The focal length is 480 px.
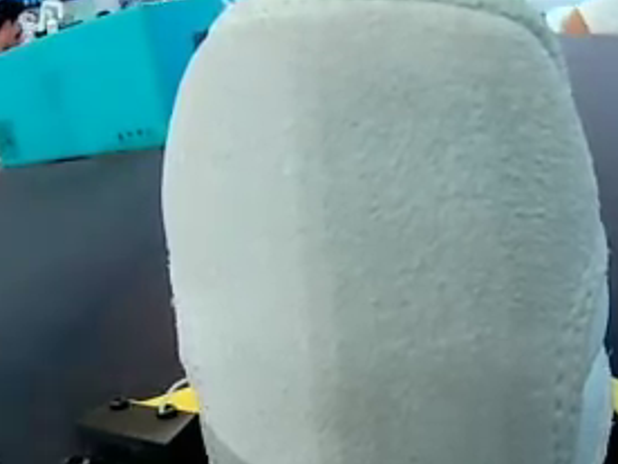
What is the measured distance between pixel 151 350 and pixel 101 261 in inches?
3.92

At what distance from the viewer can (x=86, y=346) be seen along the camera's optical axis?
0.198 m

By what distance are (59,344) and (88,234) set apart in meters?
0.117

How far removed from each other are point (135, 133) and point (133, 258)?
0.227 metres

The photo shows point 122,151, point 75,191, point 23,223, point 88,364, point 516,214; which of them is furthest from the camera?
point 122,151

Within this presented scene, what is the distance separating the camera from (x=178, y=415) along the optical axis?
0.275 ft

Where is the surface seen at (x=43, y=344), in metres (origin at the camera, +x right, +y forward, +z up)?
(-0.133, 0.203, -0.055)

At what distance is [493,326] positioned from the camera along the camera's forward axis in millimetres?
45

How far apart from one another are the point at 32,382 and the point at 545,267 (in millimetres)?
212

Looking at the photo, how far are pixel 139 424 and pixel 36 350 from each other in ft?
0.520

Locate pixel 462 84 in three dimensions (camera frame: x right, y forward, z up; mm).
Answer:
(16, 46, 15)

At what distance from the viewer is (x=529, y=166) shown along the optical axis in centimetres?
4.5

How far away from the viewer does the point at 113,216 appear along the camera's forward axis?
1.055 feet

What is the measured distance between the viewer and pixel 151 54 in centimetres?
40.2

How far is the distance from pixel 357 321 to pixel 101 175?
41.6cm

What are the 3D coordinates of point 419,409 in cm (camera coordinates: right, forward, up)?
(1.1, 4.6, -1.9)

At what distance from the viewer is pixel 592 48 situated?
653 millimetres

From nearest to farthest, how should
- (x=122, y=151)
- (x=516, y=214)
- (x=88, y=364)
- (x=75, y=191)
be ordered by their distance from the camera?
(x=516, y=214) < (x=88, y=364) < (x=75, y=191) < (x=122, y=151)

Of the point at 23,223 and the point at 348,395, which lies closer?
the point at 348,395

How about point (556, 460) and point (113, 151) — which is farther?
point (113, 151)

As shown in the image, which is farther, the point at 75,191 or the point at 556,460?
the point at 75,191

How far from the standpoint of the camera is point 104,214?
0.327 meters

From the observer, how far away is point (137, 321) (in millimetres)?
209
